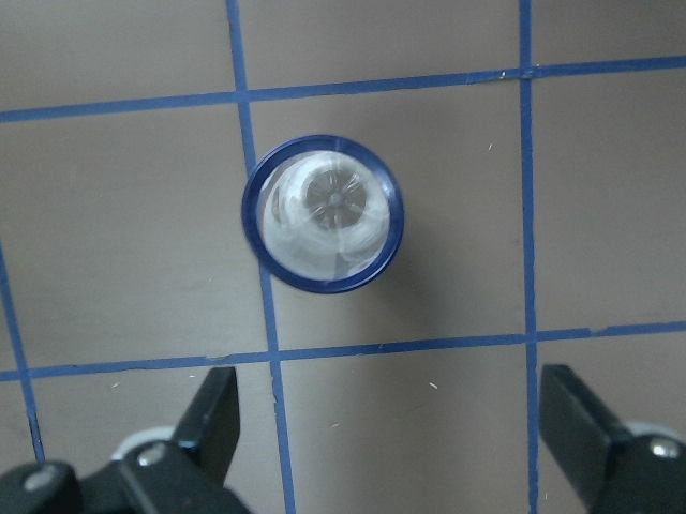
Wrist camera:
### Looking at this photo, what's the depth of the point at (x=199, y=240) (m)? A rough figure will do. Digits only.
0.45

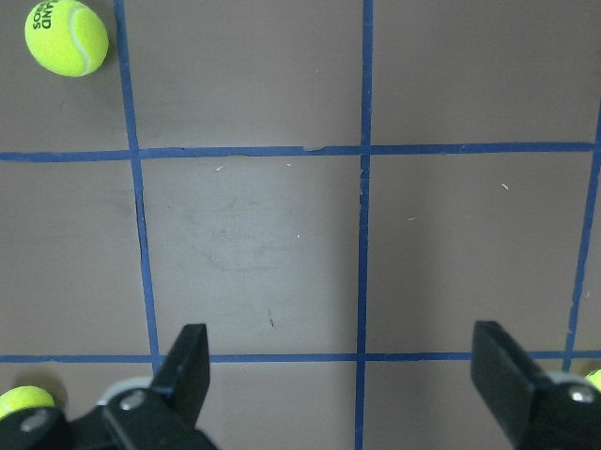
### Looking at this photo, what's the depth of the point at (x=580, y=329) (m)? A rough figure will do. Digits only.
0.50

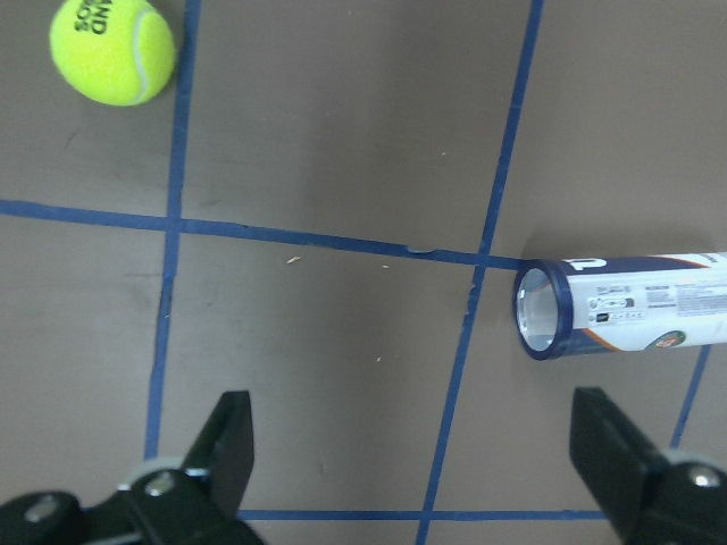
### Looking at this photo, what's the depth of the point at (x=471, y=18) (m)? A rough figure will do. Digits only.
0.38

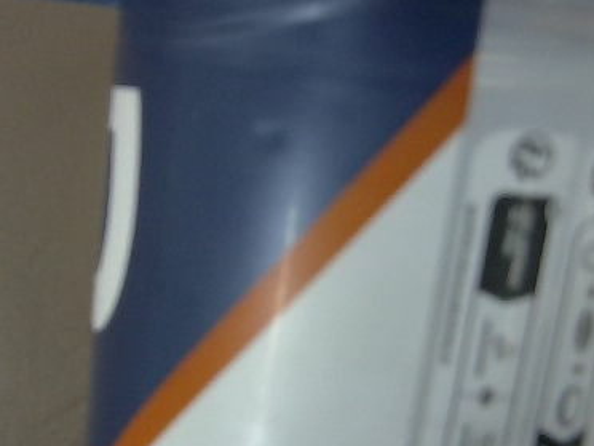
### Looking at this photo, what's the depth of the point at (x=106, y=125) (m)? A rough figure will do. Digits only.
0.14

